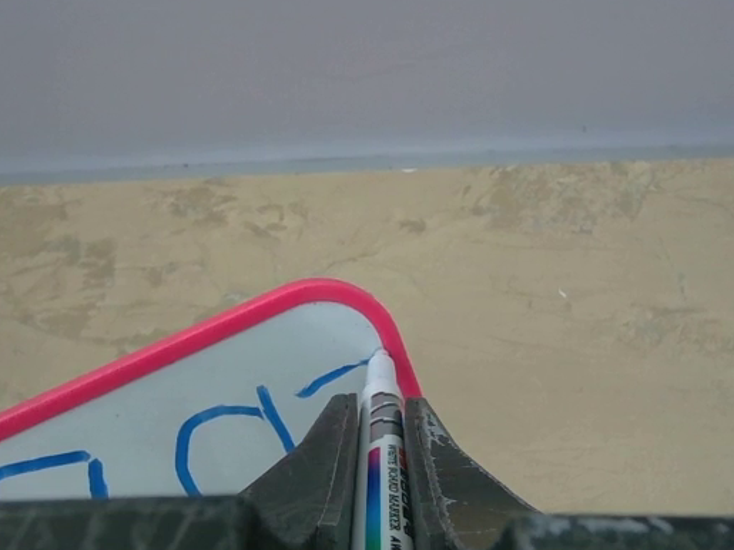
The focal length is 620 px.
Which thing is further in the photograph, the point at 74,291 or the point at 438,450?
the point at 74,291

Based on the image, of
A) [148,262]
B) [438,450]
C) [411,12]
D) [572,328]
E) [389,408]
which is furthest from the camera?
[148,262]

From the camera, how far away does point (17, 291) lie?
0.532 m

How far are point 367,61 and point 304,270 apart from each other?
18.3 centimetres

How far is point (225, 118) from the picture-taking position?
1.917 ft

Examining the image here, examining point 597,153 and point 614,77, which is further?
point 597,153

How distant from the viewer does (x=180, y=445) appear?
174mm

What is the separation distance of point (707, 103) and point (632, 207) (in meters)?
0.124

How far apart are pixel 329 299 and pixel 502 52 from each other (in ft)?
1.324

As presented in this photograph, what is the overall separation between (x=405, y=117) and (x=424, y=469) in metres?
0.503

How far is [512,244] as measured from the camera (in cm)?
49.4

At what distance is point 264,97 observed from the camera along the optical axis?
0.563m

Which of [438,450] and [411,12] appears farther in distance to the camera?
[411,12]

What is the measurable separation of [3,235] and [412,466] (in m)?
0.593

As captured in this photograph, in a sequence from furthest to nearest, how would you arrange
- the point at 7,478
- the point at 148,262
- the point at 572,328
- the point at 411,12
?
1. the point at 148,262
2. the point at 411,12
3. the point at 572,328
4. the point at 7,478

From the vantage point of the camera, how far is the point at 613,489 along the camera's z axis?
1.202 feet

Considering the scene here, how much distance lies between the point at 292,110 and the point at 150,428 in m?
0.443

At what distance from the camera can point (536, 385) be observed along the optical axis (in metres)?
0.416

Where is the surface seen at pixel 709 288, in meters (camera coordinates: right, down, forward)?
(0.253, 0.010, 0.446)

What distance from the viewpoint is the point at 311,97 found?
558mm

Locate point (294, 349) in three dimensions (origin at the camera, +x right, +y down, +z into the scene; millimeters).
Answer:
(-21, 21, 175)

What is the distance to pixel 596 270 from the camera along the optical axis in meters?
0.468

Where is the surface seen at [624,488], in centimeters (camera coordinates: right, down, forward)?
(15.8, 13.1, 36.6)
